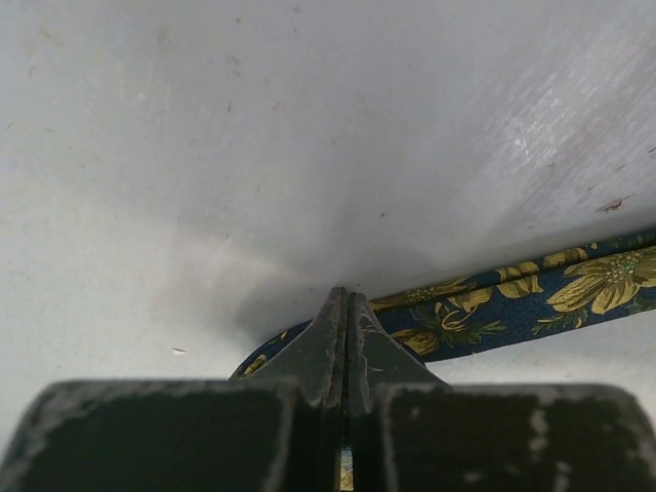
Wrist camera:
pixel (541, 177) camera distance = 12 cm
pixel (373, 224) camera distance = 13 cm
pixel (364, 80) camera distance = 10 cm
